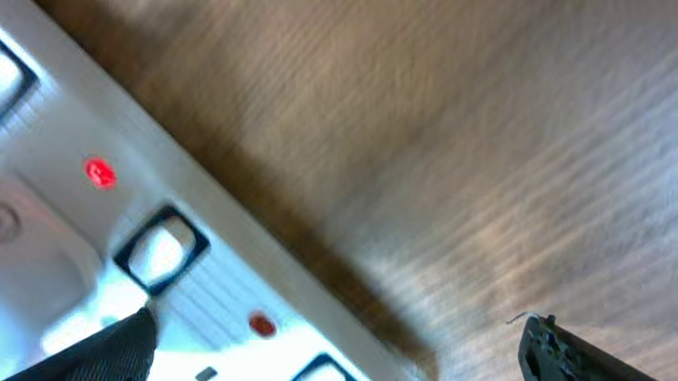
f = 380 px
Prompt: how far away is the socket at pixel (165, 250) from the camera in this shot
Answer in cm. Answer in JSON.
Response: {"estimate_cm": 9.1}

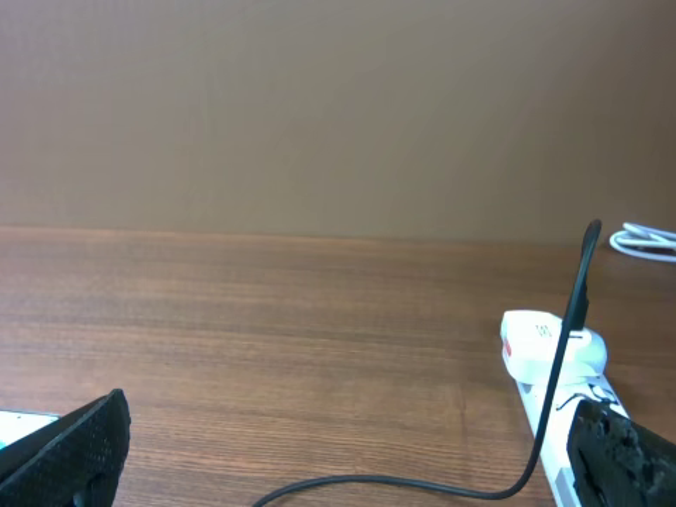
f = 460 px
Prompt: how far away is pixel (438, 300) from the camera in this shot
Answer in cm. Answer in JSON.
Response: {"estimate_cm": 49.4}

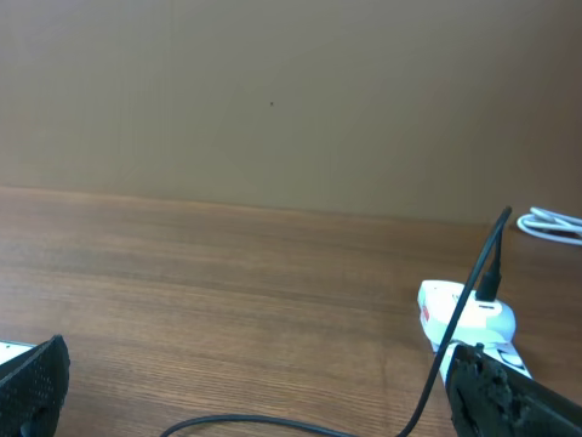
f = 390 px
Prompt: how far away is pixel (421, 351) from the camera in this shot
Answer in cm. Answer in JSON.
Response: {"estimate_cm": 37.4}

